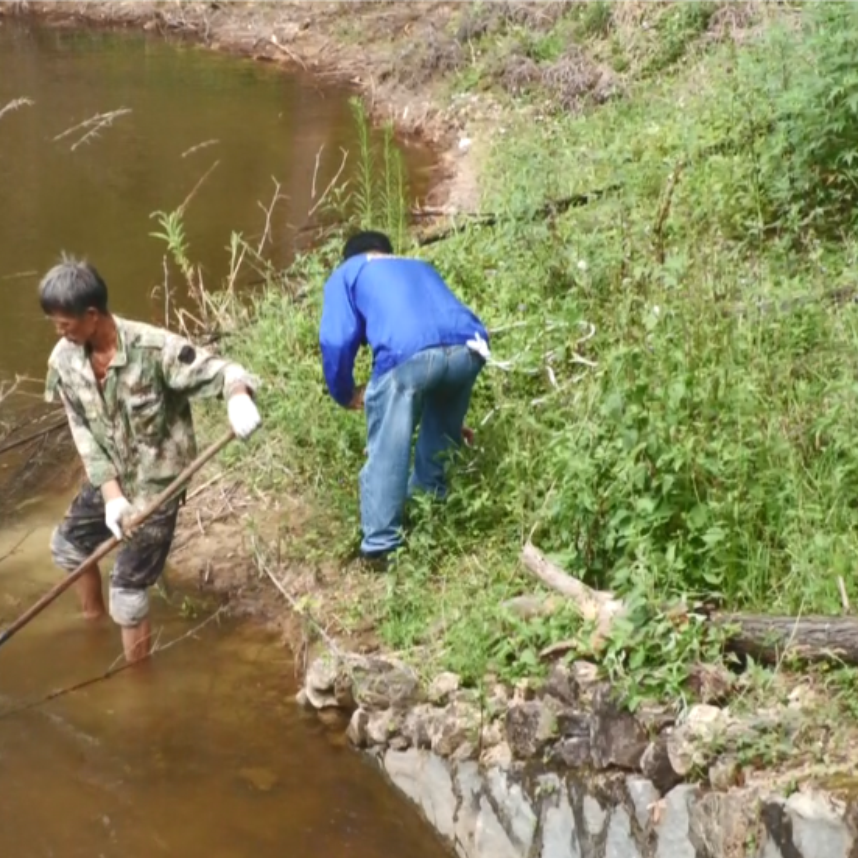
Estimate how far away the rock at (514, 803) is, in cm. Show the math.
Opposite edges: (490, 768), (530, 845)
Actual size ≈ 25.1 cm
Apparent size = √((530 - 490)² + (845 - 768)²) = 87 px
Focal length ≈ 1280 px
Distance = focal length × actual size / apparent size = 1280 × 25.1 / 87 = 369.3 cm
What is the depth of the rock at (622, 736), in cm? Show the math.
Opposite edges: (609, 701), (609, 768)
Actual size ≈ 18.4 cm
Apparent size = 768 - 701 = 67 px
Distance = focal length × actual size / apparent size = 1280 × 18.4 / 67 = 351.5 cm
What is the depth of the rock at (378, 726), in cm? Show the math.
Opposite edges: (350, 721), (400, 721)
Actual size ≈ 16.3 cm
Apparent size = 400 - 350 = 50 px
Distance = focal length × actual size / apparent size = 1280 × 16.3 / 50 = 417.3 cm
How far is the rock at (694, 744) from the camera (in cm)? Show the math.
Opposite edges: (716, 706), (675, 772)
Actual size ≈ 20.2 cm
Apparent size = √((716 - 675)² + (772 - 706)²) = 78 px
Distance = focal length × actual size / apparent size = 1280 × 20.2 / 78 = 331.5 cm
